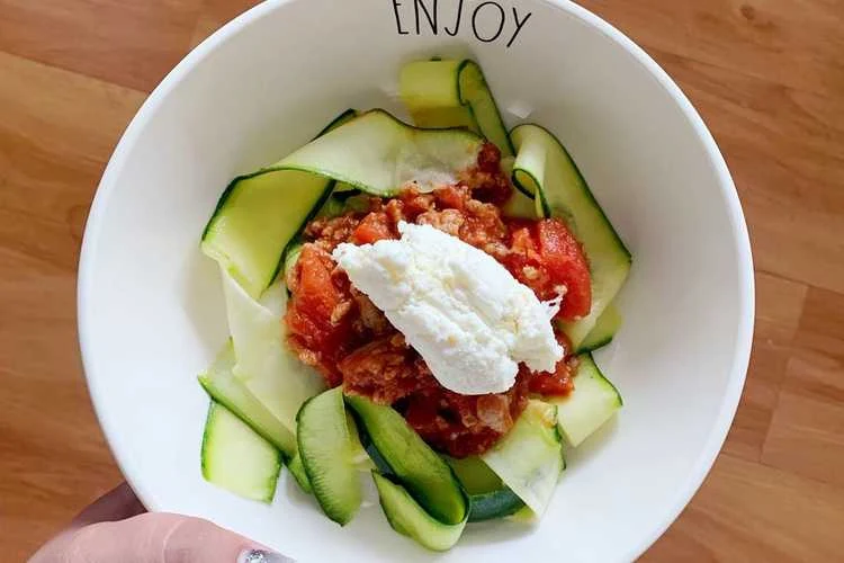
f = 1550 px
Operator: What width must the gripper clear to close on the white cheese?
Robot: about 3.0cm
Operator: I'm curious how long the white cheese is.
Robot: about 6.0cm
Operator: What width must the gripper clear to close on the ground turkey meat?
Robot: about 6.8cm
